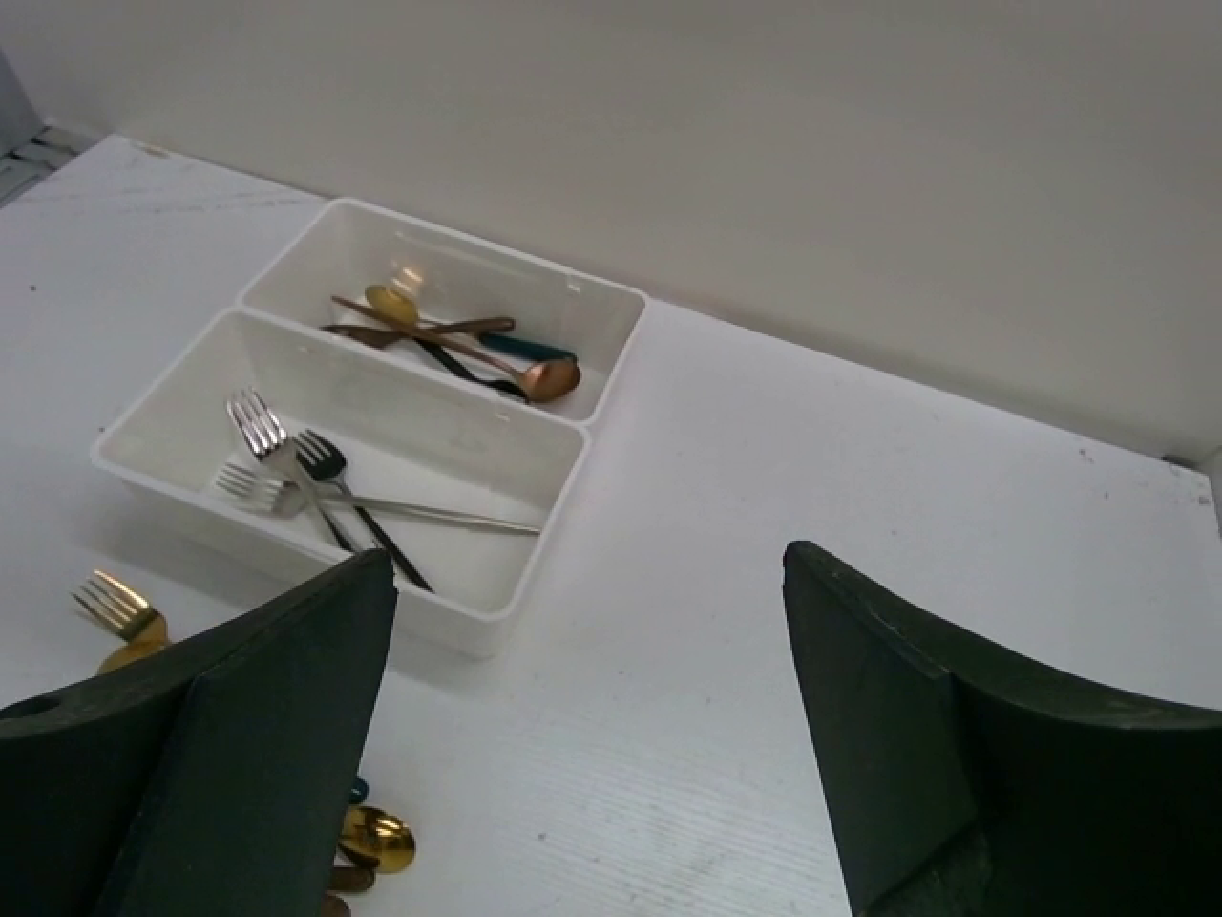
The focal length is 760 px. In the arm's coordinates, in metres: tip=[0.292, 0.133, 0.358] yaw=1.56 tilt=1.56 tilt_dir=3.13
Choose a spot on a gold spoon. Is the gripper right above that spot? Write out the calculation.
Gold spoon: at (375, 839)
Where the gripper would land: (545, 889)
Gap right in the image ≈ -0.091 m
Gap up in the image ≈ 0.019 m
Image right, in the arm's axes = (cos(yaw), sin(yaw)) = (cos(1.56), sin(1.56)) = (0.011, 1.000)
Image up, in the arm's axes = (-sin(yaw), cos(yaw)) = (-1.000, 0.011)
Move = gap right × image right + gap up × image up = -0.091 × (0.011, 1.000) + 0.019 × (-1.000, 0.011) = (-0.020, -0.091) m
New position = tip + move = (0.292, 0.133) + (-0.020, -0.091) = (0.272, 0.042) m
Length of the move = √((-0.020)² + (-0.091)²) = 0.093 m
Lined up (within 0.02 m)? 0.093 ≥ 0.02, so no
